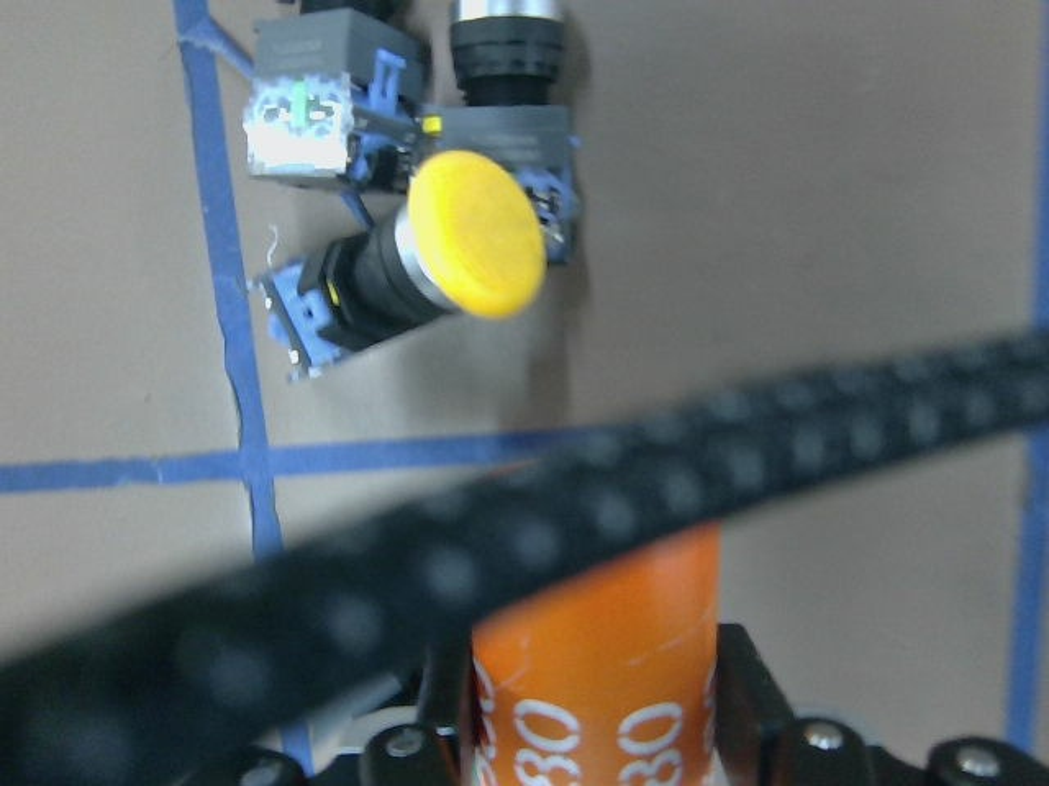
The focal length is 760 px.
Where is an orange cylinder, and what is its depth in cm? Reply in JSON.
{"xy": [595, 670], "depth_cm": 11.8}
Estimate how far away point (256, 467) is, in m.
0.24
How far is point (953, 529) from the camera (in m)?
0.24
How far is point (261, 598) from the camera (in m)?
0.11
